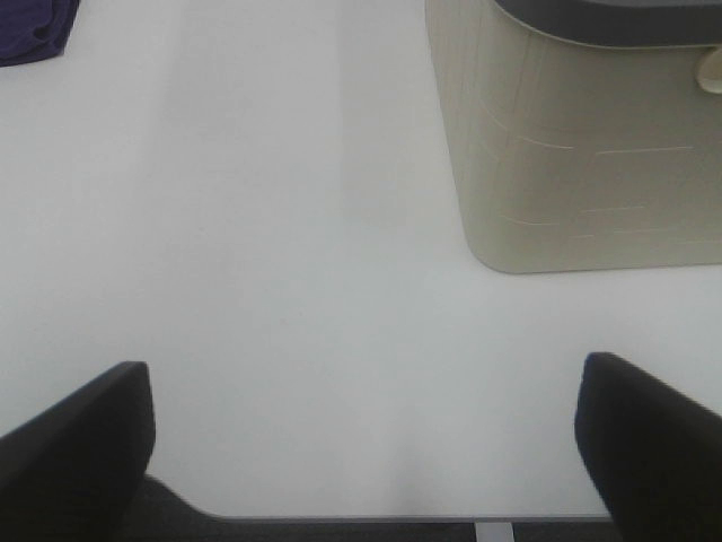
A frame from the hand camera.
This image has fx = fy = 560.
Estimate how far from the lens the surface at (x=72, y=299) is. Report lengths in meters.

around 0.38 m

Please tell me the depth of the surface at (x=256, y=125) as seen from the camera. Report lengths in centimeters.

around 47 cm

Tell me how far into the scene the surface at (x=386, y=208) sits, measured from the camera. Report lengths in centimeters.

around 43 cm

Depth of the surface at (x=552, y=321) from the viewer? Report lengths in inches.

around 15 in

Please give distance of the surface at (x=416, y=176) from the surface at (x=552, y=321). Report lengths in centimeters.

around 15 cm

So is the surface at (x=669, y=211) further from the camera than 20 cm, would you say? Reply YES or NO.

YES

